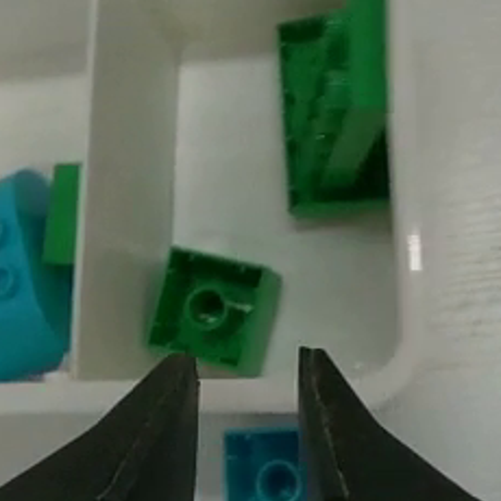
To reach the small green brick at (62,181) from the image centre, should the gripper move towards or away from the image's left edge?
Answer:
towards
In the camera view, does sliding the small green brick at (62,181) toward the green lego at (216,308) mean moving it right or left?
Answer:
right
